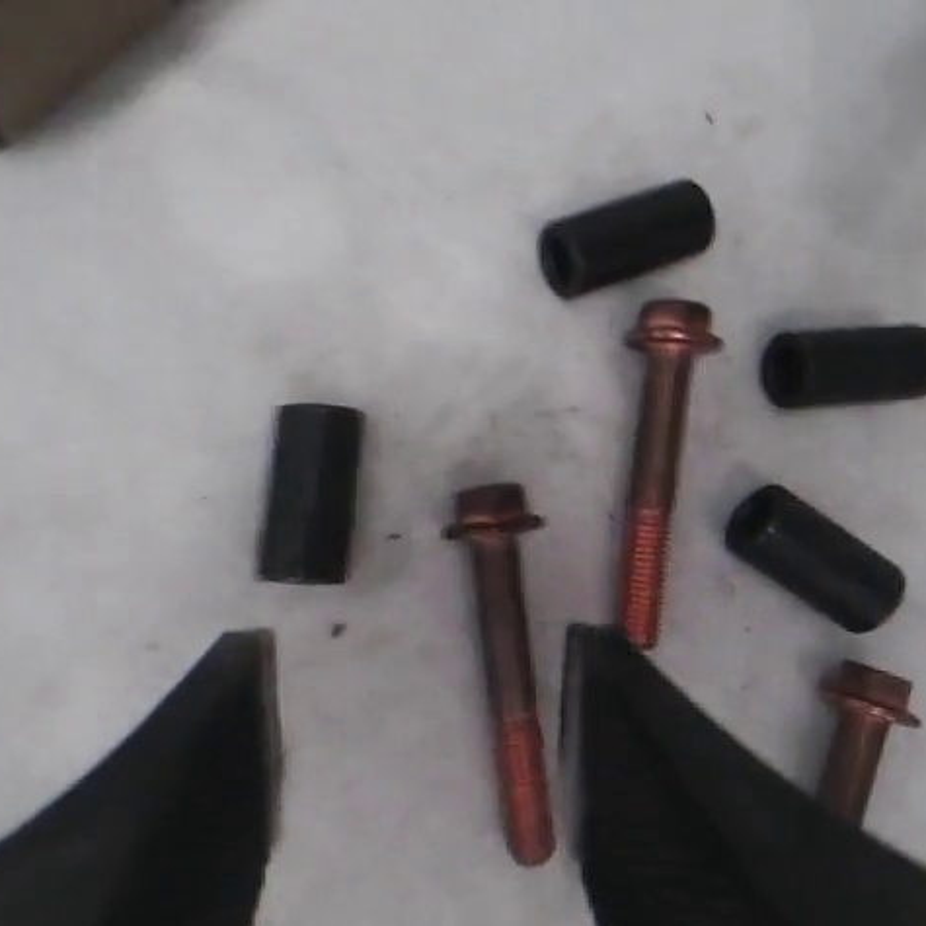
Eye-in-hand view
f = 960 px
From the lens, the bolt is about 19.4 cm away.
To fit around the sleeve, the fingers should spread 1.7 cm.
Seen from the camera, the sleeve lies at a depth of 18.7 cm.
